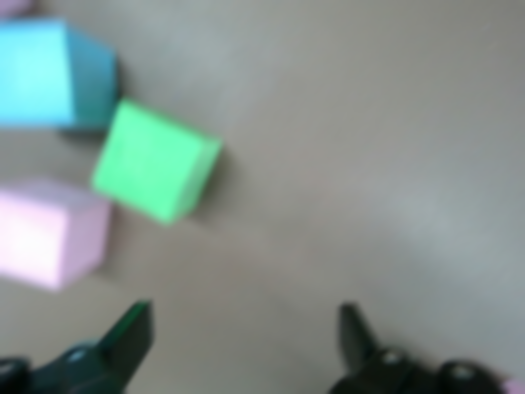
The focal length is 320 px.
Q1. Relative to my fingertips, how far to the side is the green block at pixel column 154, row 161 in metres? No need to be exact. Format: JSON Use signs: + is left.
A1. {"left_m": 0.06}

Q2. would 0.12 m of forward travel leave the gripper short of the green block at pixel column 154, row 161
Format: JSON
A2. {"estimate": false}

